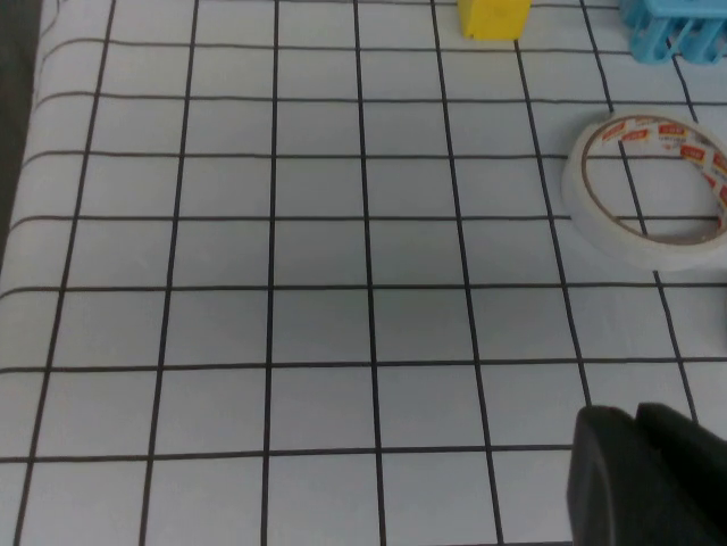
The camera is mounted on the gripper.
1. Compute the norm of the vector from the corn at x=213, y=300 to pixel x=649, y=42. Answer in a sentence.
I can't find the corn in this picture.
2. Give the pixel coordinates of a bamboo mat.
I don't see any bamboo mat in this image.
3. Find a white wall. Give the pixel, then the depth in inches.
I can't find the white wall in this picture.
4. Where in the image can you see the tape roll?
x=646, y=189
